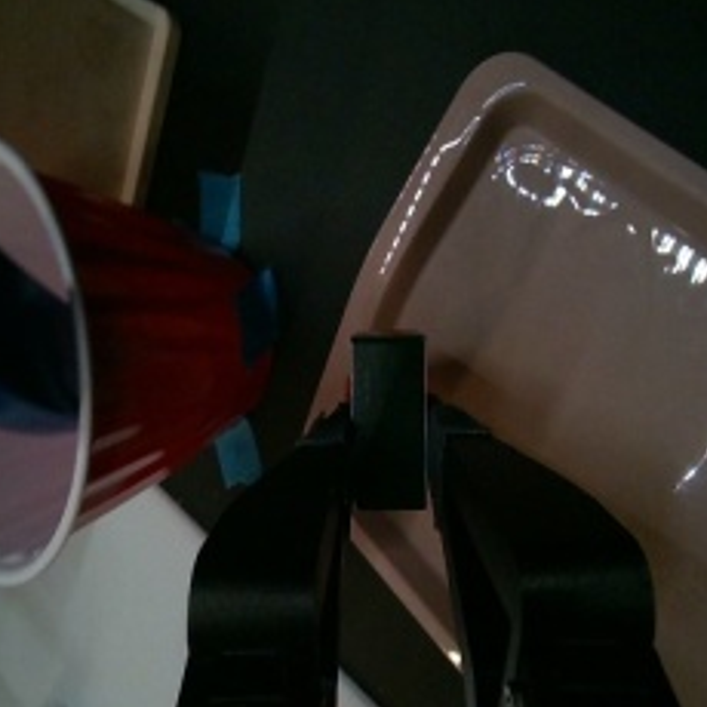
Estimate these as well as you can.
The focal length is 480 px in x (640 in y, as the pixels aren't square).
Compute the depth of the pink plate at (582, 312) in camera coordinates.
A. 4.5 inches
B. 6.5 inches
B
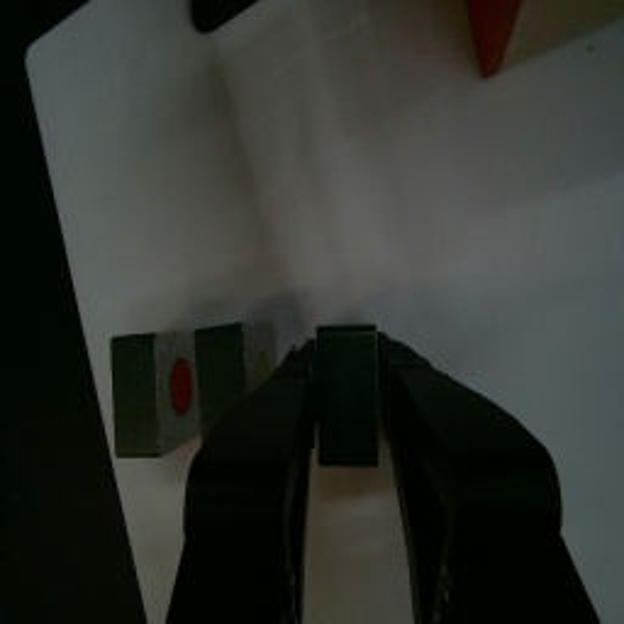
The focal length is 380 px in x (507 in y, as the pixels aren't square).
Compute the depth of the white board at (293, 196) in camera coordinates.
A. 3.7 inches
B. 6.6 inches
B
